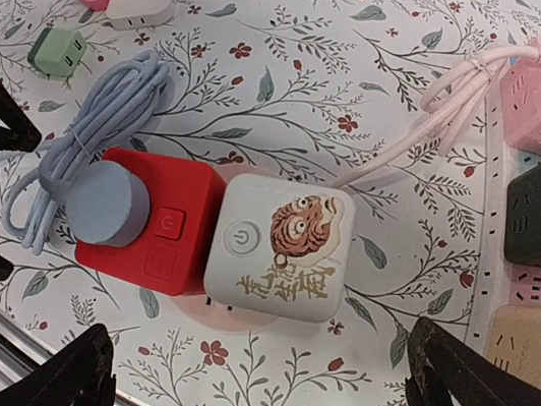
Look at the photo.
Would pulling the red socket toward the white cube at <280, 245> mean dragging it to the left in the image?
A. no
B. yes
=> A
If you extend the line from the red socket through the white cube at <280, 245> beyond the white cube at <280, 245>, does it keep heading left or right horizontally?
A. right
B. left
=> A
